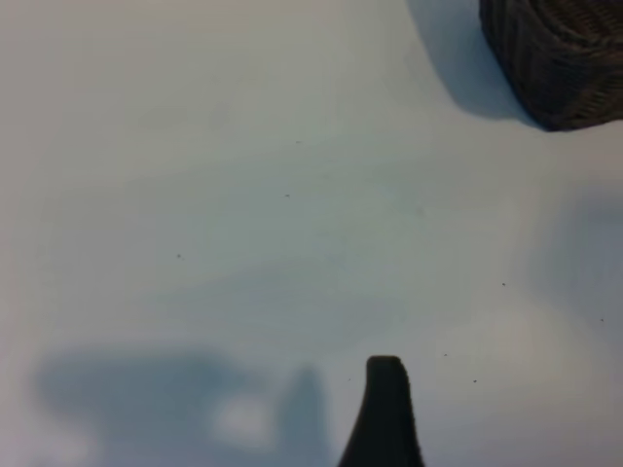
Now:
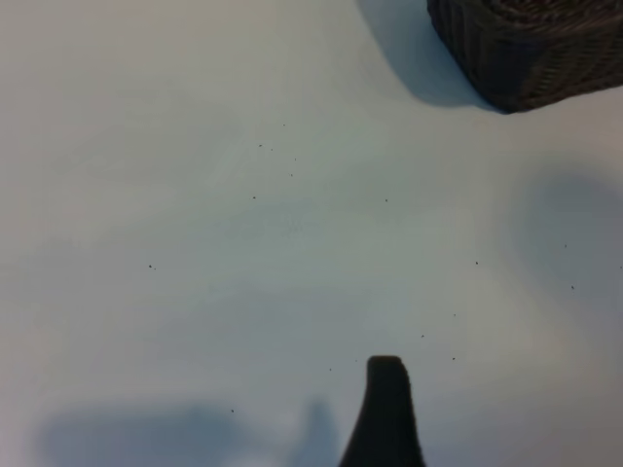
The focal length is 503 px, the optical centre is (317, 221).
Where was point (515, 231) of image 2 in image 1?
[546, 253]
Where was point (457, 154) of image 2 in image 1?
[494, 168]
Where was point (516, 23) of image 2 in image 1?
[574, 46]
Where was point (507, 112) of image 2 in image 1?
[550, 130]
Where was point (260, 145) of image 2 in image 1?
[298, 140]
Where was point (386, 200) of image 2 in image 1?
[419, 209]
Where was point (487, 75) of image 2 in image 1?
[535, 92]
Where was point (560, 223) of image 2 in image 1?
[592, 250]
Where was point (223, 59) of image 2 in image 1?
[267, 47]
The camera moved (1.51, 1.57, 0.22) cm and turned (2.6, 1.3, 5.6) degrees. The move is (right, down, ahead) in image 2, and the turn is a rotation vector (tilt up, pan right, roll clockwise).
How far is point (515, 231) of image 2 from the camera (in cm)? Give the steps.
Same point in image 1: (546, 253)
Lens distortion: small
With the camera's turn undone = (546, 253) rotated by (-2.6, -1.3, -5.6) degrees = (536, 254)
Parallax in y = 254 − 231 = 23 px
Pixels from centre = 254 − 221 = 33 px
Depth = (focal length × move down − pixels from centre × move ahead) / parallax = (503 × 1.57 − 33 × 0.22) / 23 = (789.71 − 7.26) / 23 = 782.45 / 23 = 34.0 cm
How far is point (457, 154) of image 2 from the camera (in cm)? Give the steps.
Same point in image 1: (494, 168)
Lens distortion: small
With the camera's turn undone = (494, 168) rotated by (-2.6, -1.3, -5.6) degrees = (476, 175)
Parallax in y = 175 − 154 = 21 px
Pixels from centre = 175 − 221 = -46 px
Depth = (focal length × move down − pixels from centre × move ahead) / parallax = (503 × 1.57 − (-46) × 0.22) / 21 = (789.71 − (-10.12)) / 21 = 799.83 / 21 = 38.1 cm
